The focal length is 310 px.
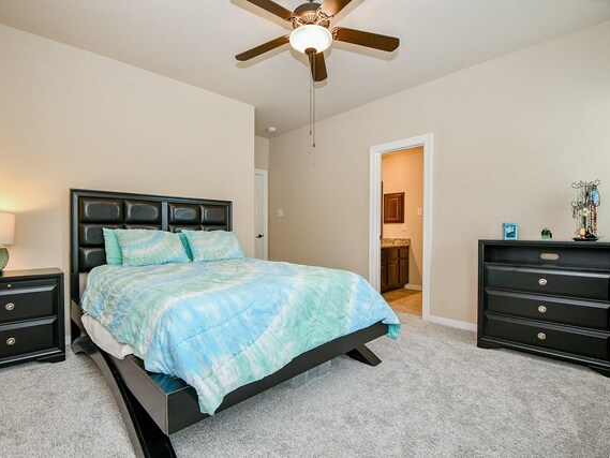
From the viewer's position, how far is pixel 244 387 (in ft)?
4.89

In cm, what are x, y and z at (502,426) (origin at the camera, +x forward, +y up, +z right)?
(169, -105, 104)

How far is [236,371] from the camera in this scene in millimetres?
1397

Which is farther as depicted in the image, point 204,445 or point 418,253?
point 418,253

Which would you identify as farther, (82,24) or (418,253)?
(418,253)

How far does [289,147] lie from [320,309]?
383 centimetres

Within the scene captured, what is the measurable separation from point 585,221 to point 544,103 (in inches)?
44.5

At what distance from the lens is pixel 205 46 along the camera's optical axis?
2.80 meters

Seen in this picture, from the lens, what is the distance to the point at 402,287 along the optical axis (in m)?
5.49

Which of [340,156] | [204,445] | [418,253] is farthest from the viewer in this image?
[418,253]

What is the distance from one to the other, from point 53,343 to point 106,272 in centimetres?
69

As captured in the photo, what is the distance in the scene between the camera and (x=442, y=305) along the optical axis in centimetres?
352

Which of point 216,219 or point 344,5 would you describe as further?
point 216,219

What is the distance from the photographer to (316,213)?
15.8ft

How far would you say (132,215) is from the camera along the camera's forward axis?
119 inches

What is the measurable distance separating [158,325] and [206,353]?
263 millimetres

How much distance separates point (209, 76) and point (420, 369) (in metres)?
3.54

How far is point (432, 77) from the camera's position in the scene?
3.49 m

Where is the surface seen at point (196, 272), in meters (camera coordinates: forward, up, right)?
(2.28, -0.33, -0.83)

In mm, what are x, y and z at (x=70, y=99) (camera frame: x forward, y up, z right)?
(2767, 1225, -2222)

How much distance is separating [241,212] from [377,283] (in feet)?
6.82

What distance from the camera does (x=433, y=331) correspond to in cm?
323

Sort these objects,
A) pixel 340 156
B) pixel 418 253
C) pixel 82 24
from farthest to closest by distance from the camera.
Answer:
pixel 418 253, pixel 340 156, pixel 82 24
